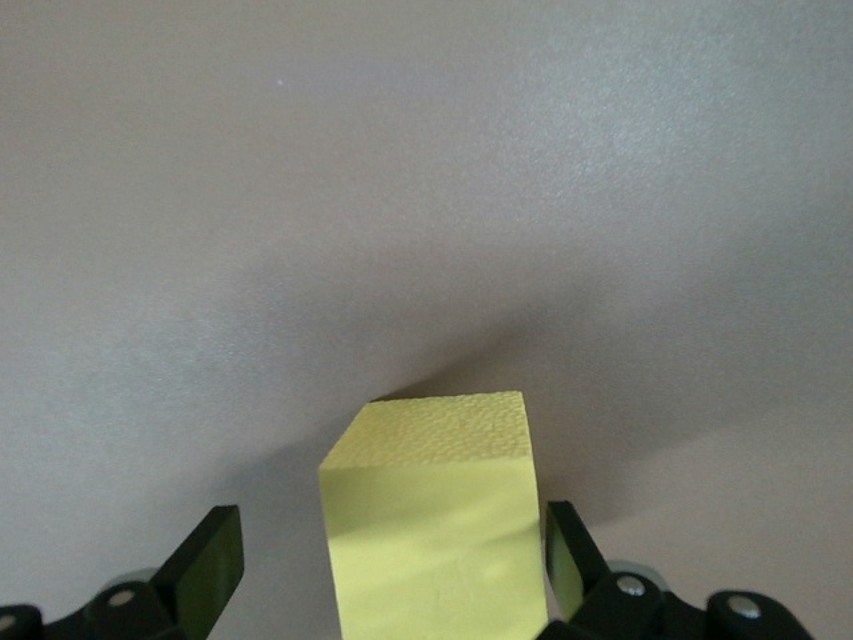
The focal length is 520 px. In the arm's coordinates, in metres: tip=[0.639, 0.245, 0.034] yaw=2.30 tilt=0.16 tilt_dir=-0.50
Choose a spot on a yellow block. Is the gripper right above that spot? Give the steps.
Yellow block: pixel (431, 503)
Spot straight below the gripper: (395, 509)
Gap right in the image ≈ 0.015 m
Gap up in the image ≈ 0.015 m
Image right, in the arm's axes = (cos(yaw), sin(yaw)) = (cos(2.30), sin(2.30)) = (-0.666, 0.746)
Image up, in the arm's axes = (-sin(yaw), cos(yaw)) = (-0.746, -0.666)
Move = gap right × image right + gap up × image up = 0.015 × (-0.666, 0.746) + 0.015 × (-0.746, -0.666) = (-0.021, 0.001) m
Goal = tip + move = (0.639, 0.245) + (-0.021, 0.001) = (0.618, 0.246) m
Distance to move = √((-0.021)² + 0.001²) = 0.021 m
Lined up (within 0.02 m)? 0.021 ≥ 0.02, so no
